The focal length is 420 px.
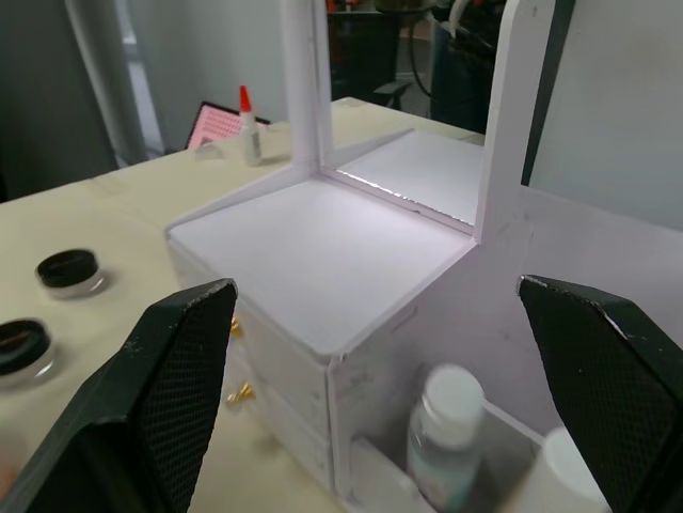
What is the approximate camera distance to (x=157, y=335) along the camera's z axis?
68mm

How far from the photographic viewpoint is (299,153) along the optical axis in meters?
0.320

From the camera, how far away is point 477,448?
0.174 meters

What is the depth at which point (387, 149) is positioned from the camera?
36.7 centimetres

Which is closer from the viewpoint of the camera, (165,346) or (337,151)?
(165,346)

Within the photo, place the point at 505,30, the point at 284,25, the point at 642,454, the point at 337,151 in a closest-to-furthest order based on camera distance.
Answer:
the point at 642,454, the point at 505,30, the point at 284,25, the point at 337,151

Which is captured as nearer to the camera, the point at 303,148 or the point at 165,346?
the point at 165,346

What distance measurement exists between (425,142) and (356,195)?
0.110 meters

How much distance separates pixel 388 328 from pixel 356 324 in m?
0.016

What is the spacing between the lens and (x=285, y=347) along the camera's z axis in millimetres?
189

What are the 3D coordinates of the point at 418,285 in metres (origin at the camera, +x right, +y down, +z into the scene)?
(0.038, 0.016, 0.207)

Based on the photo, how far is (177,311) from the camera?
0.242 ft

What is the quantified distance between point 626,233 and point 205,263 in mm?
244

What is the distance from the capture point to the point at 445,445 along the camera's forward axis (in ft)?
0.563

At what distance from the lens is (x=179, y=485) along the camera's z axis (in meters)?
0.067

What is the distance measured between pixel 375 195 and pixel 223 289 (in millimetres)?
213

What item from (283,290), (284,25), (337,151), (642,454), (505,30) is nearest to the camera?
(642,454)

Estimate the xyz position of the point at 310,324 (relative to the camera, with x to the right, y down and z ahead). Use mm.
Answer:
(-14, 32, 189)

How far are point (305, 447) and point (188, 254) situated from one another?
0.129 m

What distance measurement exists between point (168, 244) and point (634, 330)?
24.8 cm

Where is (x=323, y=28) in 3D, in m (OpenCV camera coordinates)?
(-0.012, -0.151, 0.284)

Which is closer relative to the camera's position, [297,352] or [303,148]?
[297,352]

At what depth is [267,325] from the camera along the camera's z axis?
196 millimetres
